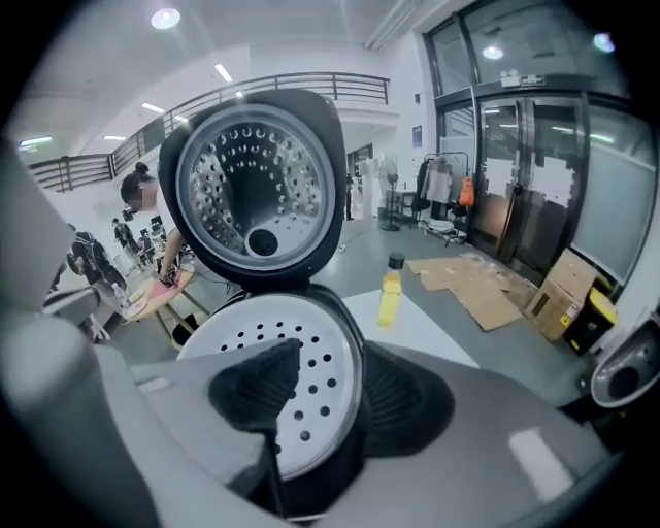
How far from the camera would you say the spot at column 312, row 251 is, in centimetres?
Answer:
Around 23.5 centimetres.
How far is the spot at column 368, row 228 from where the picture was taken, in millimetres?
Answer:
Around 3412 millimetres.
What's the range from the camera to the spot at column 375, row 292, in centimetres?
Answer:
Around 53.2 centimetres.
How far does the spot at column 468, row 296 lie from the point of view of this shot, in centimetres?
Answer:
Around 134.9 centimetres.
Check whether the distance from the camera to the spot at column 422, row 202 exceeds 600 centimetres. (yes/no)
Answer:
No.
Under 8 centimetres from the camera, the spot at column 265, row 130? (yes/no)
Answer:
No.
